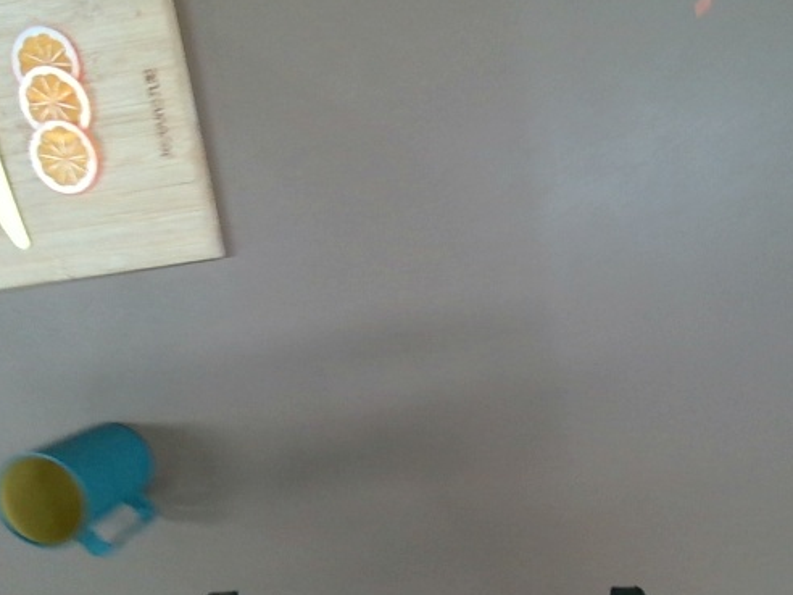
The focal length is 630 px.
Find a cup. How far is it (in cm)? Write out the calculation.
Position in the image: (62, 492)
Edges: (58, 442), (101, 555)
Apparent size = √((101 - 58)² + (555 - 442)²) = 121 px
Actual size ≈ 10.5 cm
Distance = focal length · actual size / apparent size = 630 · 10.5 / 121 = 54.7 cm
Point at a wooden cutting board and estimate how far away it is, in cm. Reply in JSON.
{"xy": [147, 216], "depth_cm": 51.8}
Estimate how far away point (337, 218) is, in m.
0.522
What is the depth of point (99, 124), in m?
0.505
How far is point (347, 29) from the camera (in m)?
0.490
